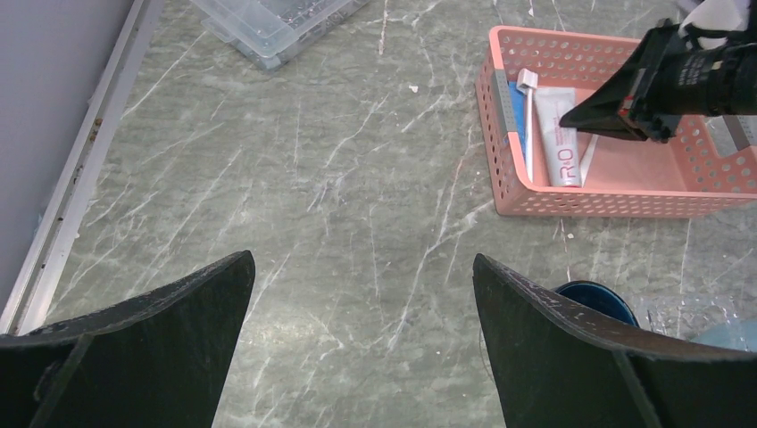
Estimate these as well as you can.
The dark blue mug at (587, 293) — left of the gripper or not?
No
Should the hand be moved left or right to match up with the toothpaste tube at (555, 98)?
Should be right.
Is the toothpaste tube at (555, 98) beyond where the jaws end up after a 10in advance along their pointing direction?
Yes
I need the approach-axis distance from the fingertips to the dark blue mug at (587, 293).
Something like 0.080m.
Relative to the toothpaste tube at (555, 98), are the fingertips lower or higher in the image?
The fingertips are lower in the image.
